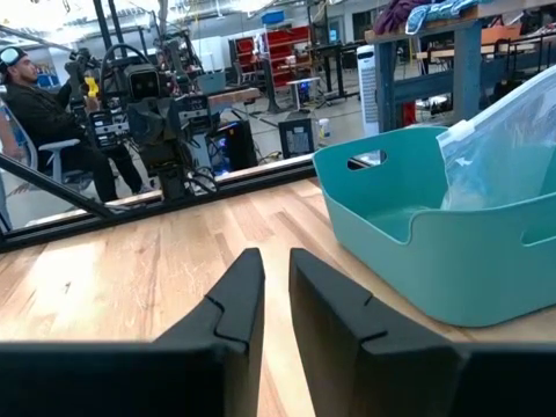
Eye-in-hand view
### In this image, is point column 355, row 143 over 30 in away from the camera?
nope

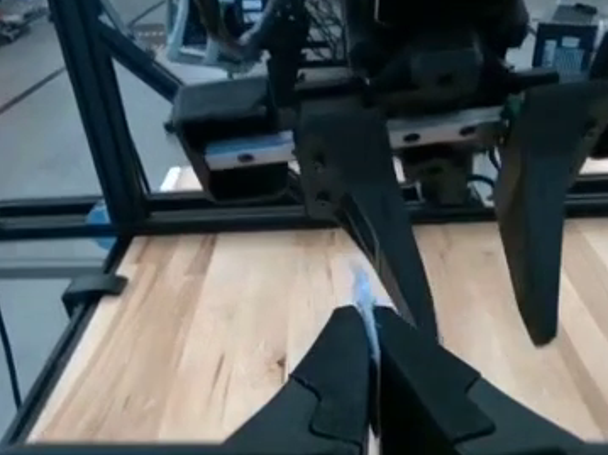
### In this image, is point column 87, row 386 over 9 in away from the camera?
yep

